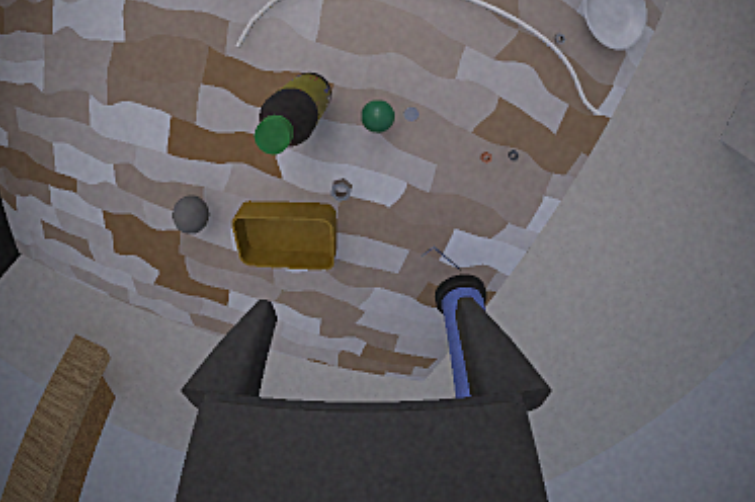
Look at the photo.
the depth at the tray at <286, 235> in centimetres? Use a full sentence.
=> In camera coordinates, the tray has a depth of 50.0 cm.
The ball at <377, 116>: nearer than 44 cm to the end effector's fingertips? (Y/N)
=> Y
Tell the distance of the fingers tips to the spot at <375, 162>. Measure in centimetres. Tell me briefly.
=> Distance from the fingertips to the spot at <375, 162>: 32.6 cm.
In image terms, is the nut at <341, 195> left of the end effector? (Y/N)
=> Y
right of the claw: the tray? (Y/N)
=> N
